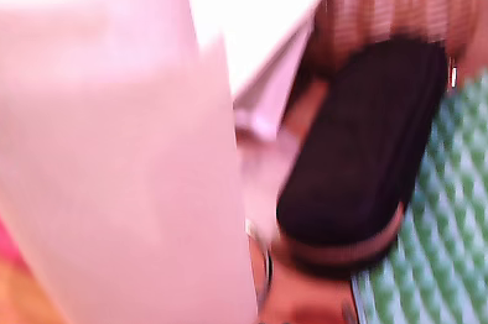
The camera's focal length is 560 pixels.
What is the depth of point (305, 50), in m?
0.52
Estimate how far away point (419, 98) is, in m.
0.40
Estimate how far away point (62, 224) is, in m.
0.23
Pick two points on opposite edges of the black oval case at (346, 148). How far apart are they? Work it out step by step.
True size ~ 8.3 cm
Opposite edges: (307, 134), (417, 173)
Size in pixels = sqrt((417 - 307)**2 + (173 - 134)**2) = 117 px
